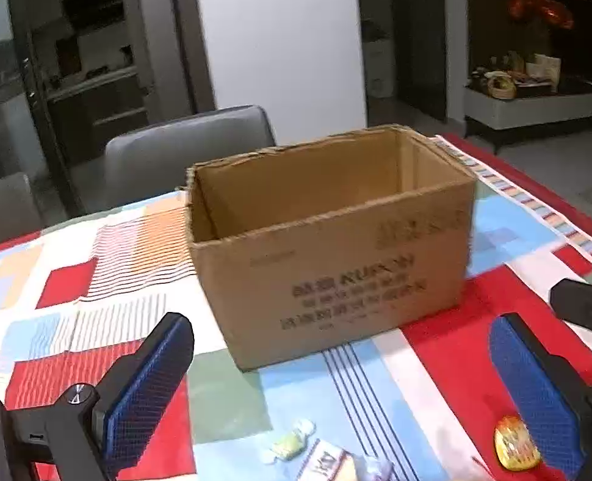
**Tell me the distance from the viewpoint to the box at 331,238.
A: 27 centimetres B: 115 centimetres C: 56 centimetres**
A

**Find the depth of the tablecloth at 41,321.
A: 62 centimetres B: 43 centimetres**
B

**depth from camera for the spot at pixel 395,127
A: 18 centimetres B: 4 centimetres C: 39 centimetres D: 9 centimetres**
C

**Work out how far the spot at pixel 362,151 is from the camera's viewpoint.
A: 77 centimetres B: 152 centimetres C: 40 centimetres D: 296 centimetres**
C

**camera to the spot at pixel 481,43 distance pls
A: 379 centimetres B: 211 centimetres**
B

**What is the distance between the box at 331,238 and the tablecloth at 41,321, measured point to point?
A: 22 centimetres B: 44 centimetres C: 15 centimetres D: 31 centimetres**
B

